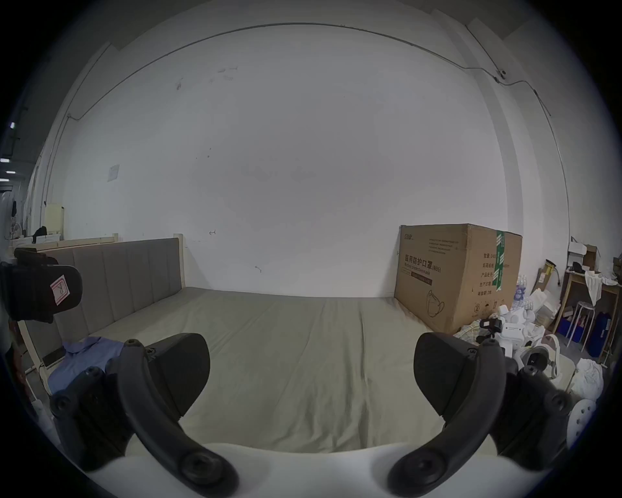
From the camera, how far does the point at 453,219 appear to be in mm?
1113

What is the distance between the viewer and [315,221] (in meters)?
1.12

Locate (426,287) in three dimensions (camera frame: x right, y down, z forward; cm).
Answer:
(59.3, 19.5, 81.0)

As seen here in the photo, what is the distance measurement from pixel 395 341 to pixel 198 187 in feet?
4.77

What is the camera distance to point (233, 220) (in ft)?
3.65

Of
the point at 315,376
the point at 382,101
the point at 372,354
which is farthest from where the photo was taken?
the point at 382,101

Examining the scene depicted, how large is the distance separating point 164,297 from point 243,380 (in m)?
0.86

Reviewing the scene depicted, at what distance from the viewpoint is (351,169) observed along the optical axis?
1.10 meters

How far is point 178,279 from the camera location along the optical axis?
1042mm

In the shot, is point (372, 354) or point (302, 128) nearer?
point (372, 354)

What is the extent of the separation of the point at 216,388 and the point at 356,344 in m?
0.50

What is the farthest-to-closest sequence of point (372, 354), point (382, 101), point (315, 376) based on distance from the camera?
1. point (382, 101)
2. point (372, 354)
3. point (315, 376)

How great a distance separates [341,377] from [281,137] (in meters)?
1.31

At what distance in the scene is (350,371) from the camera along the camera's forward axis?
472mm

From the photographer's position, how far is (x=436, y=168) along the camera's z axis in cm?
108.0

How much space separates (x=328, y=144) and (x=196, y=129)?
3.350ft

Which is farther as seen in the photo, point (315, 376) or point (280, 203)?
point (280, 203)

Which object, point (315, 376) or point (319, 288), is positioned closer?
point (315, 376)

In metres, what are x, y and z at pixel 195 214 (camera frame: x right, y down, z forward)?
(-0.797, -0.239, 1.102)

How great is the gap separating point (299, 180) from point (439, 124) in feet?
4.22

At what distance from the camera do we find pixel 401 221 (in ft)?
3.71

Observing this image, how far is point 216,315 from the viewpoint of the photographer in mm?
772

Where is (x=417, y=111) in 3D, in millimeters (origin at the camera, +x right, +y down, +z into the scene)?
(858, -1104, 1038)
